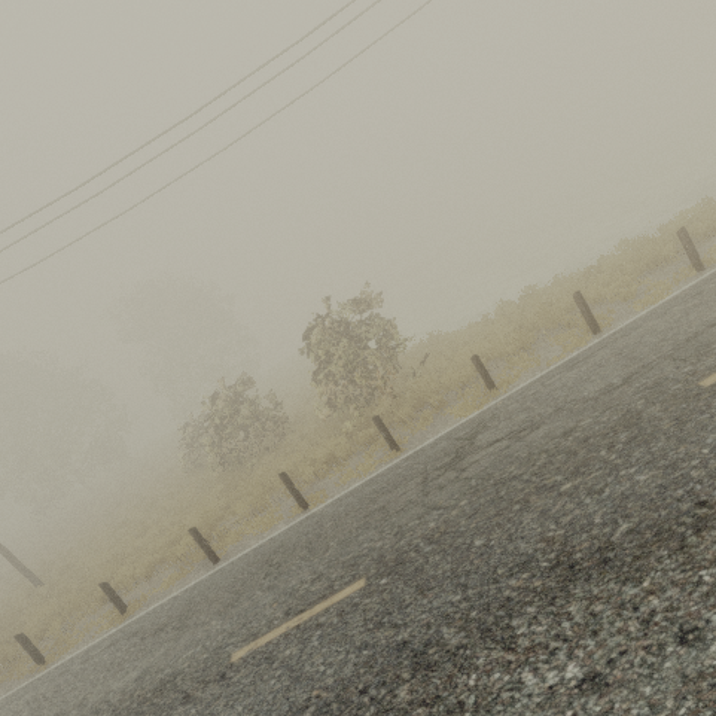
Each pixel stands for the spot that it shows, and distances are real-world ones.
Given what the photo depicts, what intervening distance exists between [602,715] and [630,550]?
157cm

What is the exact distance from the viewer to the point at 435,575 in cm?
582

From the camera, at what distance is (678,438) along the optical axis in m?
5.54

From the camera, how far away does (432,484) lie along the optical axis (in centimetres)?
800

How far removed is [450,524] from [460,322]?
1594 cm

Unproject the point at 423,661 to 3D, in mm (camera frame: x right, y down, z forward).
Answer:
(659, 3075, 4772)

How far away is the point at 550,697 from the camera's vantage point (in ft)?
12.4

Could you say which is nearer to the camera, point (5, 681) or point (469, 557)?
point (469, 557)

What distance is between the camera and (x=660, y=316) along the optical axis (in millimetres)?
8940

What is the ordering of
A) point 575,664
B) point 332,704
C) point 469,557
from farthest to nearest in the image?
1. point 469,557
2. point 332,704
3. point 575,664

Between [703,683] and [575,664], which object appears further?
[575,664]

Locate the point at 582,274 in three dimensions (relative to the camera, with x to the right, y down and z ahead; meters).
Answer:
(7.32, -2.69, 15.54)

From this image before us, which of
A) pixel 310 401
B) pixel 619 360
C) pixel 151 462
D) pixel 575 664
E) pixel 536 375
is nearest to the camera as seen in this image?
pixel 575 664

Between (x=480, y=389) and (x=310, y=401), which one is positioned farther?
(x=310, y=401)

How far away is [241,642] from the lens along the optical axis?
6948 millimetres

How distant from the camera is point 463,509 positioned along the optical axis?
6.74 m

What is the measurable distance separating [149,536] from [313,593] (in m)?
11.7

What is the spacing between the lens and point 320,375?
1407cm

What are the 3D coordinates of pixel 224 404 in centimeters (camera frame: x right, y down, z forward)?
(-481, 168, 1706)
